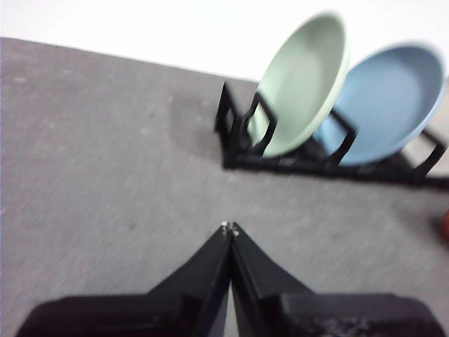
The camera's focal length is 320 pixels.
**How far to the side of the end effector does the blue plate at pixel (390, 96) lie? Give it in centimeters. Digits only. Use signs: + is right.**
24.0

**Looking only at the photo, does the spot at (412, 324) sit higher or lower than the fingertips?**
Lower.

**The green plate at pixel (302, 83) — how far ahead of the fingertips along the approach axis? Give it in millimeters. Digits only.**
352

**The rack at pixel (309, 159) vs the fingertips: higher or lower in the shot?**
Higher.

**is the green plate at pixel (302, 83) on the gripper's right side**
Yes.

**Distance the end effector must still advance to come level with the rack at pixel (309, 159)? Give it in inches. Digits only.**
13.0

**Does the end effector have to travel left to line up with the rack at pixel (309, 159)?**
No.

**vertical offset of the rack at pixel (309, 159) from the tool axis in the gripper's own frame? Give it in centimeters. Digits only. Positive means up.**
-7.9

